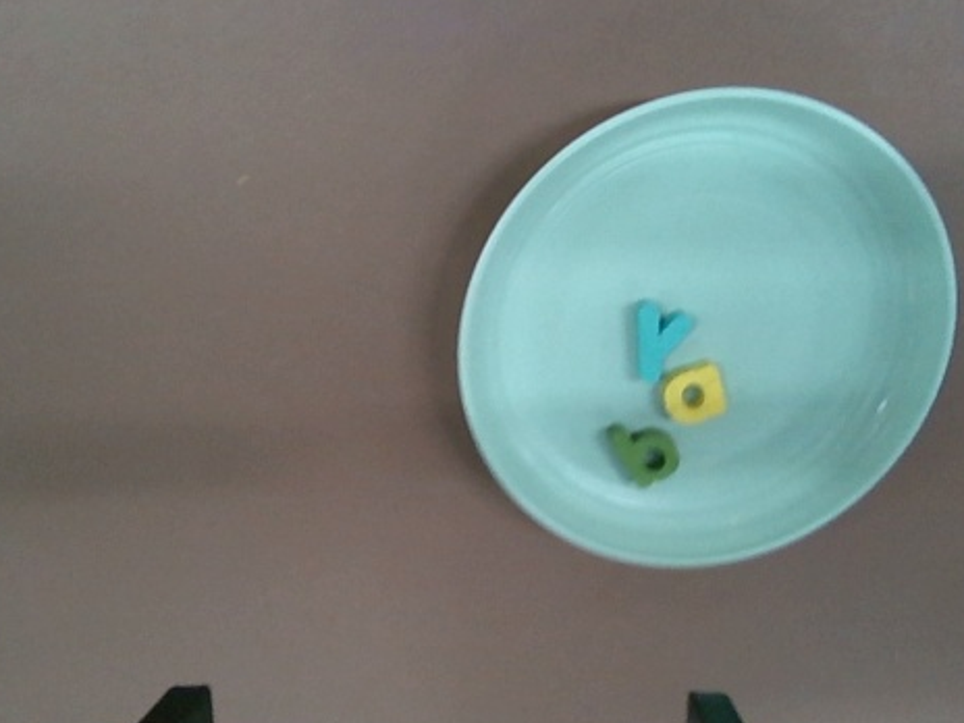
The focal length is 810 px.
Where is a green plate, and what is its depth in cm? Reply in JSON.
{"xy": [786, 206], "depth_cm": 31.4}
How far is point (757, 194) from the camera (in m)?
0.311
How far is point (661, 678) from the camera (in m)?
0.416
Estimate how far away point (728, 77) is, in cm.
30.0
